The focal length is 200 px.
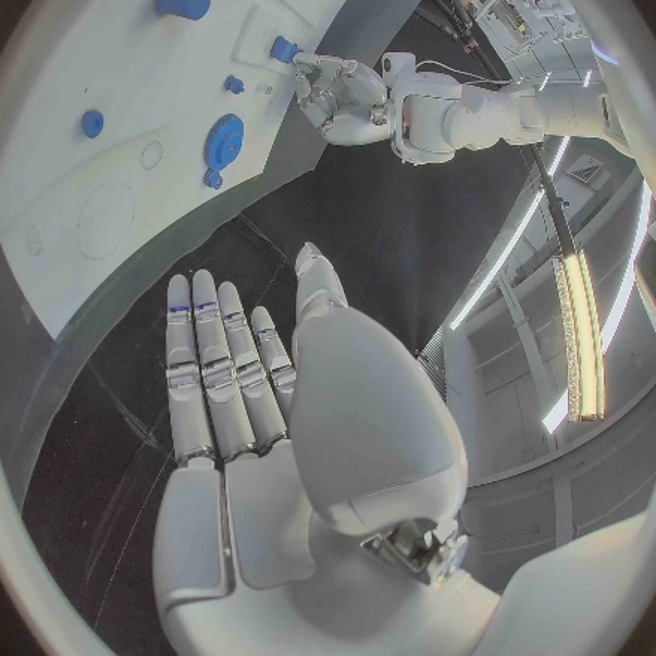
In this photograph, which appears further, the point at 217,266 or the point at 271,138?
the point at 217,266

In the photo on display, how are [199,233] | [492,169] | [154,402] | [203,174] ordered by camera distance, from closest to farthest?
[203,174], [199,233], [154,402], [492,169]

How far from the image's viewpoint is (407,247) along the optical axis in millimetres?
989

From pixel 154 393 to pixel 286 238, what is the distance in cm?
82.9

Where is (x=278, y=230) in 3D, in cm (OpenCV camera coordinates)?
(-26.1, -41.0, 99.6)

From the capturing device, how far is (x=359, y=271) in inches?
41.75

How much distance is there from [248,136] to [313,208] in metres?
0.763

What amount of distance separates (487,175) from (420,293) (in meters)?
0.689

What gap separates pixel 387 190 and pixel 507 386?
2.690 metres

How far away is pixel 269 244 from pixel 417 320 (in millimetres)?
927

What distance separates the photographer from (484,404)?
7.343ft

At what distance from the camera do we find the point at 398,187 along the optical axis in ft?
2.872

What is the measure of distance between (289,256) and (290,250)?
2.8 cm

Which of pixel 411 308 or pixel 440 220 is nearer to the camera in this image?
pixel 440 220

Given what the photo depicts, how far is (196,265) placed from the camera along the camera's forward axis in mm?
736

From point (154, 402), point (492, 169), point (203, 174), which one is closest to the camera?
point (203, 174)

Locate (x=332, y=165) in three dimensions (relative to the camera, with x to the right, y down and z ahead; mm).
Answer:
(21, -614, 828)

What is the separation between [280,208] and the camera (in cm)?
94.6

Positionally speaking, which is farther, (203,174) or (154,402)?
(154,402)

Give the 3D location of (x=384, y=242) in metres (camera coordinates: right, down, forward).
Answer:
(0.297, -0.356, 0.991)

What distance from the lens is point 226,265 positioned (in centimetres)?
82.9

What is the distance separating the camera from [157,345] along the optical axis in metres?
0.553

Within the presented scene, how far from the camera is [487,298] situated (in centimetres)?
242.7
